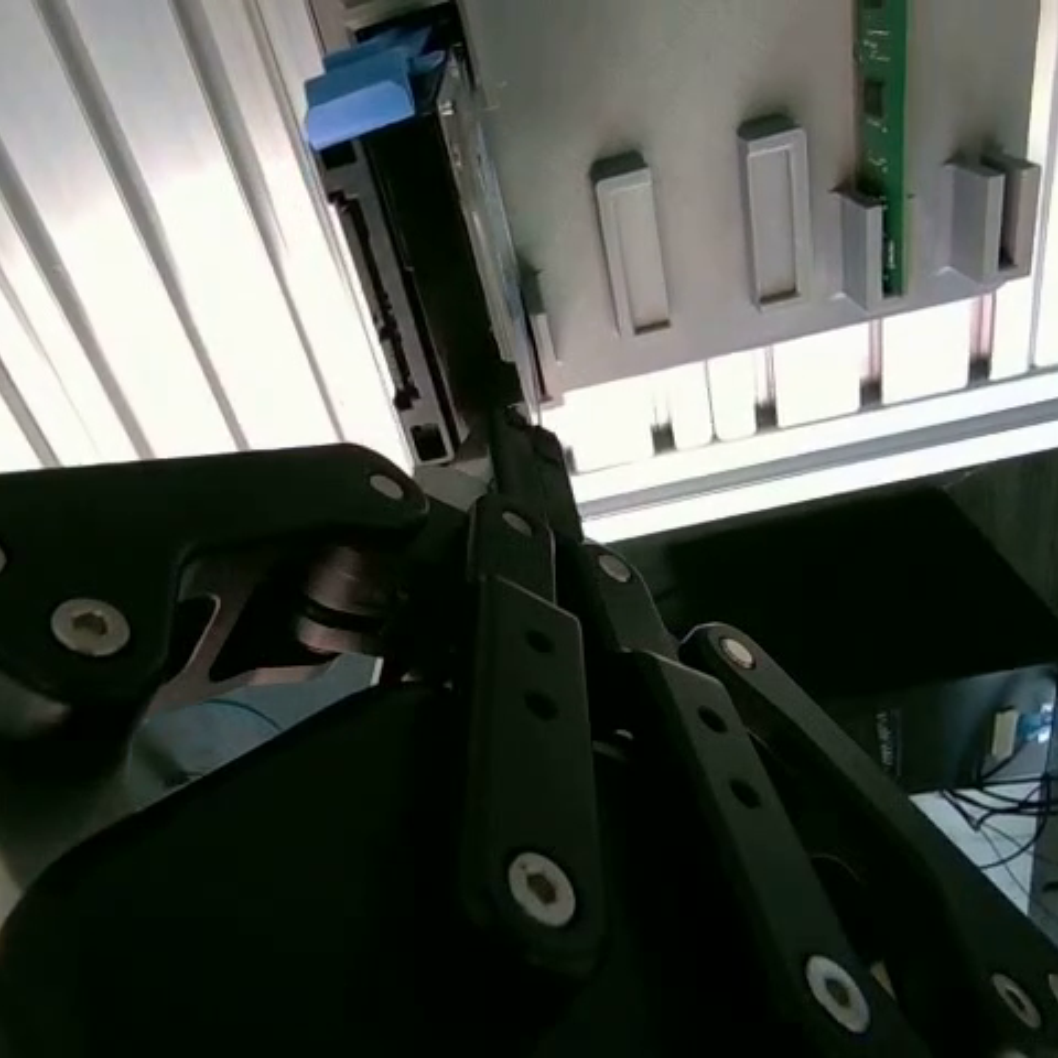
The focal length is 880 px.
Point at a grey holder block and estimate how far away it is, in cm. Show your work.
Pixel: (770, 142)
Opposite edges: (770, 117), (785, 301)
Apparent size = √((785 - 770)² + (301 - 117)²) = 185 px
Real size ≈ 5.8 cm
Distance = focal length · real size / apparent size = 880 · 5.8 / 185 = 27.6 cm
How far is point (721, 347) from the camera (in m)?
0.312
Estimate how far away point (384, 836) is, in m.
0.072
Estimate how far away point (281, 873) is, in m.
0.066
